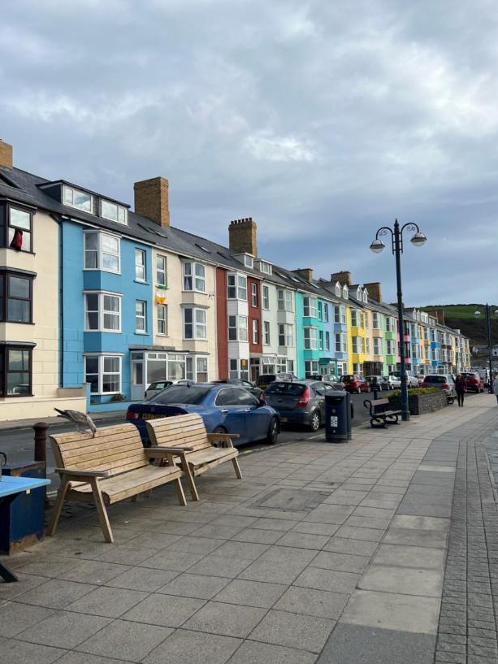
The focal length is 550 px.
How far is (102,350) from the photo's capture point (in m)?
26.9

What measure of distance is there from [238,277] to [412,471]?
3100cm

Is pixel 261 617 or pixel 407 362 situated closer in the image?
pixel 261 617

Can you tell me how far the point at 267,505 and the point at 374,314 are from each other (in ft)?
210

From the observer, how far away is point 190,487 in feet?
23.5

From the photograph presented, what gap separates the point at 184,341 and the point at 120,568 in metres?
29.5

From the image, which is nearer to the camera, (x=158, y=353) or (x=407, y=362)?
(x=407, y=362)

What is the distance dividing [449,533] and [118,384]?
24095 mm

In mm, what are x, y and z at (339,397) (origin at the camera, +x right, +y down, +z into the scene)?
(2196, 1569, 13337)

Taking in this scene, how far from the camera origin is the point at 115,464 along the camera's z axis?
20.9ft

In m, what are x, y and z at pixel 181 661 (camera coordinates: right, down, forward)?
(-0.39, 1.89, 3.13)

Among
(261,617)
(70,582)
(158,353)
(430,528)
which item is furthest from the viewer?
(158,353)

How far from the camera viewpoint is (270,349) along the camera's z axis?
1759 inches

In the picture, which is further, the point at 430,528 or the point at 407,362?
the point at 407,362

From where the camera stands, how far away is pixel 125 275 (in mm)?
29119

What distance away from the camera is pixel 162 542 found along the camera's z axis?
542cm

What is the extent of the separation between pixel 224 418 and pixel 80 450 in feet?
16.7

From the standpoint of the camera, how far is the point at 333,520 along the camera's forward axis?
6088 mm

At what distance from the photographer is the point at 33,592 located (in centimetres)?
421

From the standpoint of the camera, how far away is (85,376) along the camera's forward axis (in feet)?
88.1

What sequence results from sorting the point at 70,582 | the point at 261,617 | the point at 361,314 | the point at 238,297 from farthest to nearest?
the point at 361,314
the point at 238,297
the point at 70,582
the point at 261,617

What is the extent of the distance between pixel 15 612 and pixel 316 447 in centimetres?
898

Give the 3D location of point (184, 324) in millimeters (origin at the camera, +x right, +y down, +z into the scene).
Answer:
(-4024, -451, 34248)
